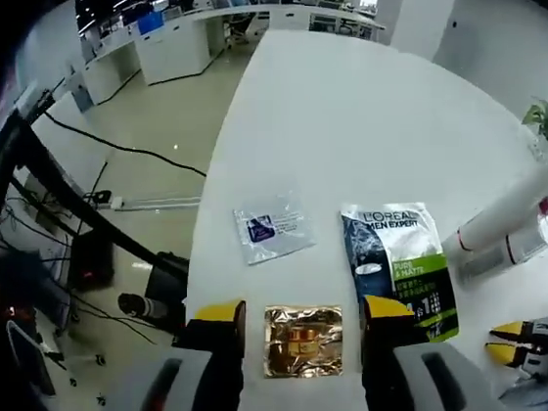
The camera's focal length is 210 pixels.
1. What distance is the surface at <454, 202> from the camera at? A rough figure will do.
~20 cm
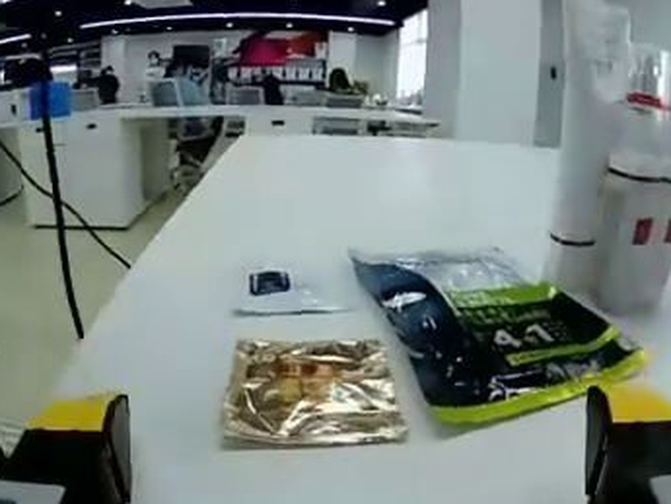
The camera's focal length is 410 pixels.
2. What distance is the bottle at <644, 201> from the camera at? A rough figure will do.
~18 cm
